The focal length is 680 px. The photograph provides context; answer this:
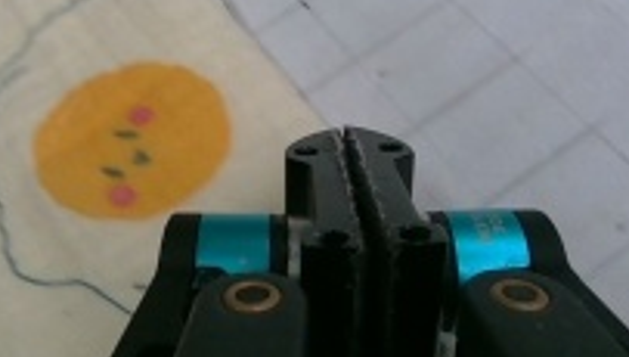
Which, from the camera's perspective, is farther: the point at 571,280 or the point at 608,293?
the point at 608,293

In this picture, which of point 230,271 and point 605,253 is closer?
point 230,271

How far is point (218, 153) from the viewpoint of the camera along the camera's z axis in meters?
0.13

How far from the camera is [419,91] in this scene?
0.428ft

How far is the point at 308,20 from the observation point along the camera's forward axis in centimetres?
14.1

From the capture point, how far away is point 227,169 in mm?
129

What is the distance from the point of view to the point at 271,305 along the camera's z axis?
66mm

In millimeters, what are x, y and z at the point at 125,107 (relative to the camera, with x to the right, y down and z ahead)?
(-40, -15, 138)

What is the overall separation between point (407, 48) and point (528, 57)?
0.075ft

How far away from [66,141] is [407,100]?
7.0 centimetres

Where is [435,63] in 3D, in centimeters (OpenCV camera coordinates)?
(2.3, -2.2, 13.2)

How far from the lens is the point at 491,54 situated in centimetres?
13.1

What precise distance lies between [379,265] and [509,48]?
0.227 ft

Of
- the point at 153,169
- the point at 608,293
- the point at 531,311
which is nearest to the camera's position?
the point at 531,311

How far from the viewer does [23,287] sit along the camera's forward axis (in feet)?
0.41

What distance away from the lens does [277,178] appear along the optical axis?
126mm

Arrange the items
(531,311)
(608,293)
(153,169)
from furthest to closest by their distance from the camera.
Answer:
(153,169), (608,293), (531,311)

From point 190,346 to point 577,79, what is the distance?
0.311 feet

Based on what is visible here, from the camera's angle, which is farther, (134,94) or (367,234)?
(134,94)

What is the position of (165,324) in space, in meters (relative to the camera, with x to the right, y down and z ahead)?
(-0.016, 0.016, 0.073)

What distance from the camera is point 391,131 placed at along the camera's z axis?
0.13 m

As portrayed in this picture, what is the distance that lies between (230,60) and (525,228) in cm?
7.8

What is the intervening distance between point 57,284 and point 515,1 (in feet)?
0.34
